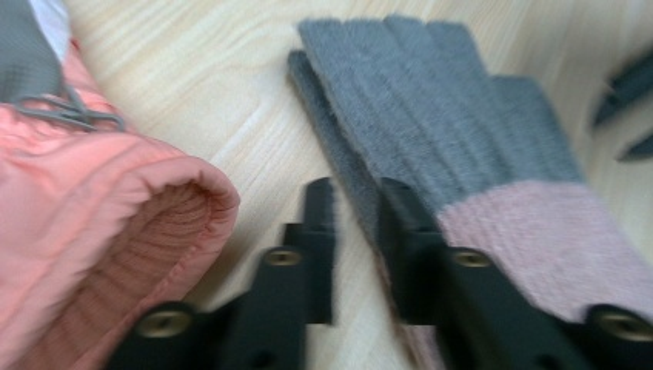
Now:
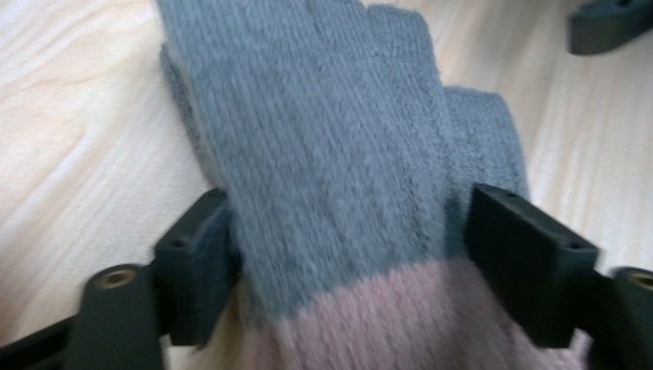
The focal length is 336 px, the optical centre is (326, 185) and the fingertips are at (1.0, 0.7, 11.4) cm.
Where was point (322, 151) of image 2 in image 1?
[427, 124]
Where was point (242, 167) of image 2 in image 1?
[374, 138]
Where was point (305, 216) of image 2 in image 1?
[426, 164]
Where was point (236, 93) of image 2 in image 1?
[359, 90]
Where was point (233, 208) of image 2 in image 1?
[373, 164]
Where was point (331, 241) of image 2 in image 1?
[446, 177]
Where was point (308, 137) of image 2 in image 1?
[416, 116]
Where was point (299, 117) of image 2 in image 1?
[406, 104]
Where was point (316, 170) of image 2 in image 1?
[426, 136]
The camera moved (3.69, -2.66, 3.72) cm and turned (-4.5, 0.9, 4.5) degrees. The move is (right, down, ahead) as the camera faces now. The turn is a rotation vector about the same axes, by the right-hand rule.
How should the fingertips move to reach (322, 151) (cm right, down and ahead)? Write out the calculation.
Match in image 1: (427, 124)
Lens distortion: small
With the camera's turn undone = (427, 124) rotated by (4.5, -0.9, -4.5) degrees = (417, 89)
Shift in x = 417 − 322 = 95 px
Pixels from centre = 417 − 326 = 91 px
Depth = (focal length × move right − pixels from centre × move ahead) / shift = (336 × 3.69 − 91 × 3.72) / 95 = (1239.84 − 338.52) / 95 = 901.32 / 95 = 9.5 cm
Right of the camera = (x − centre x) × depth / focal length = (322 − 326) × 9.5 / 336 = -0.1 cm
Down from the camera = (y − centre y) × depth / focal length = (151 − 185) × 9.5 / 336 = -1.0 cm
From the fingertips = (right, down, depth) − fingertips = (-0.1, -1.0, 9.5) − (1.0, 0.7, 11.4) = (-1.1, -1.7, -1.9) cm
Is that point where the fingertips would close? no
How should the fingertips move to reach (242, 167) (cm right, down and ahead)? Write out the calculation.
Match in image 1: (374, 138)
Lens distortion: small
With the camera's turn undone = (374, 138) rotated by (4.5, -0.9, -4.5) degrees = (364, 107)
Shift in x = 364 − 242 = 122 px
Pixels from centre = 364 − 326 = 38 px
Depth = (focal length × move right − pixels from centre × move ahead) / shift = (336 × 3.69 − 38 × 3.72) / 122 = (1239.84 − 141.36) / 122 = 1098.48 / 122 = 9.0 cm
Right of the camera = (x − centre x) × depth / focal length = (242 − 326) × 9.0 / 336 = -2.2 cm
Down from the camera = (y − centre y) × depth / focal length = (167 − 185) × 9.0 / 336 = -0.5 cm
From the fingertips = (right, down, depth) − fingertips = (-2.2, -0.5, 9.0) − (1.0, 0.7, 11.4) = (-3.2, -1.2, -2.4) cm
Is that point where the fingertips would close? no
